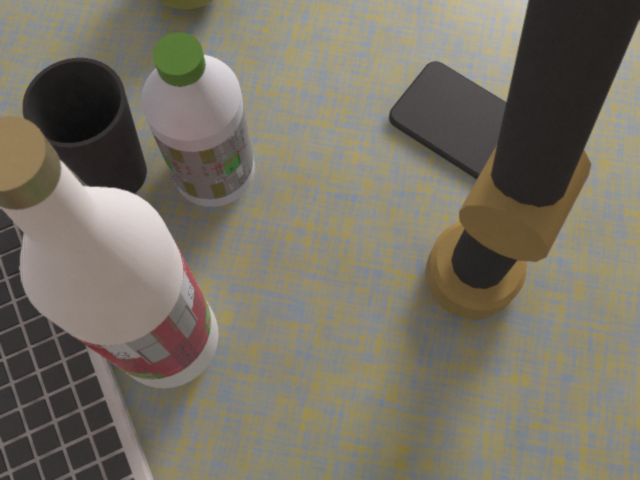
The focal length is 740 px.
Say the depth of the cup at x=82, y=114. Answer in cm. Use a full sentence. Looking through the camera, the cup at x=82, y=114 is about 54.7 centimetres away.
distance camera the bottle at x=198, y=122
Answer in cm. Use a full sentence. From the look of it, the bottle at x=198, y=122 is 47.1 centimetres from the camera.
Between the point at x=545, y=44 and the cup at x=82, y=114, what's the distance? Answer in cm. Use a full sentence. The 3D distance between the point at x=545, y=44 and the cup at x=82, y=114 comes to 37.8 centimetres.
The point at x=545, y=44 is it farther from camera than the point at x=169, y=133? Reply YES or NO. NO
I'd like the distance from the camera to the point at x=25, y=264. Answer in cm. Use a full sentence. Seen from the camera, the point at x=25, y=264 lies at a depth of 34.5 centimetres.
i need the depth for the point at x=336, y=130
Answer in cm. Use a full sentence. The distance between the lens and the point at x=336, y=130 is 60.6 centimetres.
